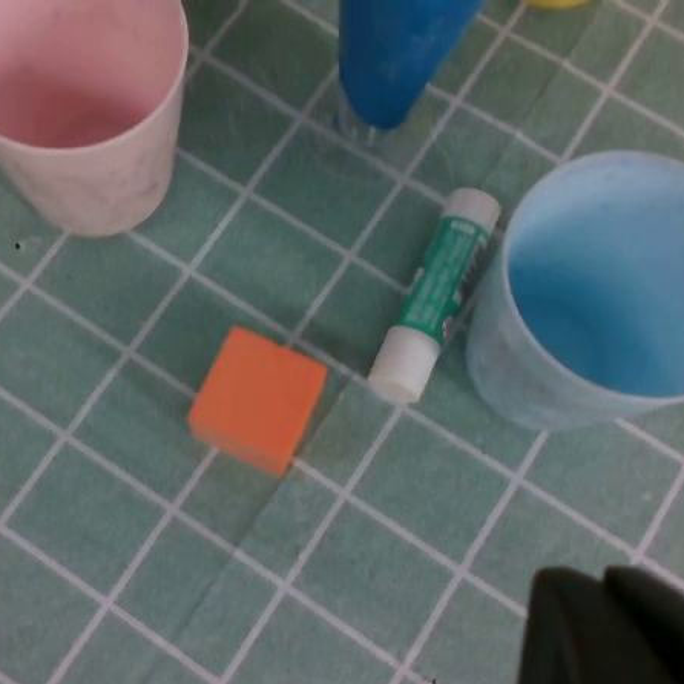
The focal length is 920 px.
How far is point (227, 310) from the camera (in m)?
0.37
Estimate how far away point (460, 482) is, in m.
0.35
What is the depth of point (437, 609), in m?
0.34
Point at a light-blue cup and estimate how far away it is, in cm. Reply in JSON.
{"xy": [605, 307], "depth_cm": 36.7}
